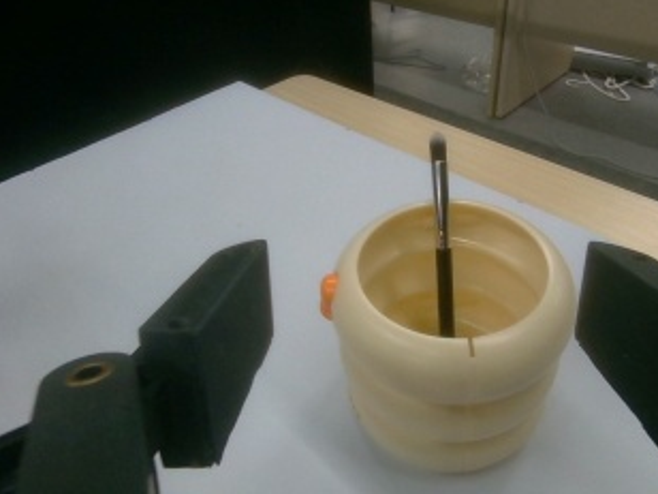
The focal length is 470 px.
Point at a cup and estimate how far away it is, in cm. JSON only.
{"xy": [453, 375], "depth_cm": 16.7}
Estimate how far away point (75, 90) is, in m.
0.772
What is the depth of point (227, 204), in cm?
40.0
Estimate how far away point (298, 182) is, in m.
0.418
